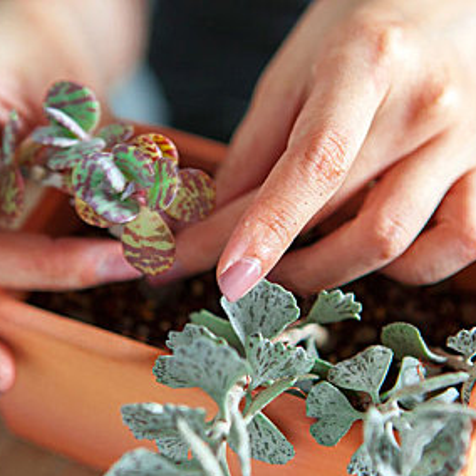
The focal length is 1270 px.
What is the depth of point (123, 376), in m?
0.35
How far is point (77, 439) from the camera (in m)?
0.39
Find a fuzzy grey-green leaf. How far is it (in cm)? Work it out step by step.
Pixel: (262, 310)
Edge pixels: (228, 319), (297, 304)
Span in the image = sqrt((297 - 228)^2 + (319 - 304)^2) = 71 px
Real span: about 1.8 cm
Depth = focal length * real span / span in the image = 1270 * 1.8 / 71 = 32.2 cm
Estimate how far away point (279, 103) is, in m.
0.38
